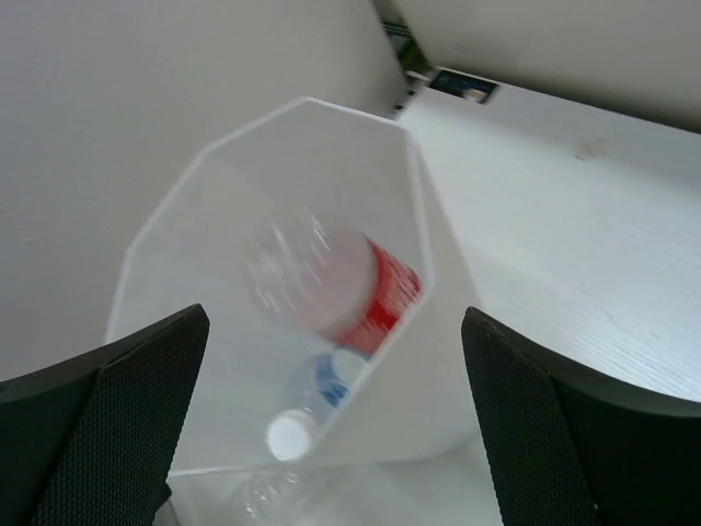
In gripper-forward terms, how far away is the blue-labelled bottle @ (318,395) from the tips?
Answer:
8.2 cm.
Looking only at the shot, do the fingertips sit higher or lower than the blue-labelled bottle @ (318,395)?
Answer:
Higher.
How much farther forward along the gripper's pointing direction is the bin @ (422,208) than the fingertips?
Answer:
5.8 cm.
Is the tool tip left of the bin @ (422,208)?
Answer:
Yes.
